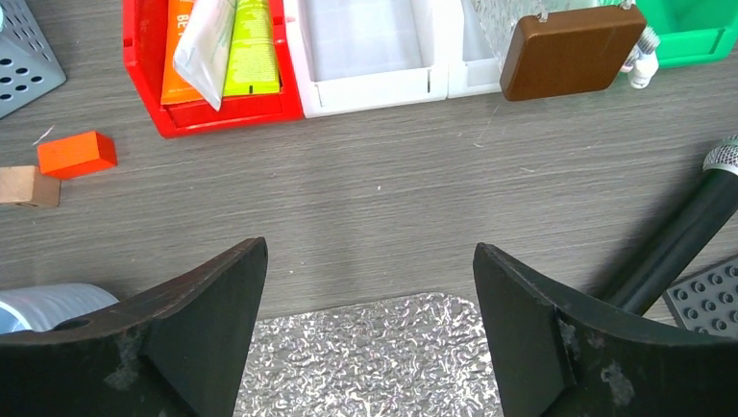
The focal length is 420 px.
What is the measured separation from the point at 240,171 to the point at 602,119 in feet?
1.08

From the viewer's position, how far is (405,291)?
0.35 m

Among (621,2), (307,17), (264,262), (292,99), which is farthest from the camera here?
(307,17)

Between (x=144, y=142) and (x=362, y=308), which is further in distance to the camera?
(x=144, y=142)

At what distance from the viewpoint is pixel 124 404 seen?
0.07 m

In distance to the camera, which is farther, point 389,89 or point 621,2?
point 389,89

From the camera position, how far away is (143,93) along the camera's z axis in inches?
12.60

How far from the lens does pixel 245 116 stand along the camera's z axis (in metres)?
0.34

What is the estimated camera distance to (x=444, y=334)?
340 millimetres

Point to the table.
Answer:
[397,196]

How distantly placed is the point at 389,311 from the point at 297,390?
0.10 m

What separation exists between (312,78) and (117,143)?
19.0 cm

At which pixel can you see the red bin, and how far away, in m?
[143,61], 0.315 m

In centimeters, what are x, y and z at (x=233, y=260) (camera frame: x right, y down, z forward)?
(-4.0, 1.5, 12.2)

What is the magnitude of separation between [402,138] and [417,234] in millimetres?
87

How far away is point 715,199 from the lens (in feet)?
1.04

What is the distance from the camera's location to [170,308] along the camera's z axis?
0.285ft

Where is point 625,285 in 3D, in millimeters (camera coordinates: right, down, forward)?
(199, 60, 317)

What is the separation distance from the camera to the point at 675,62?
34.4 cm
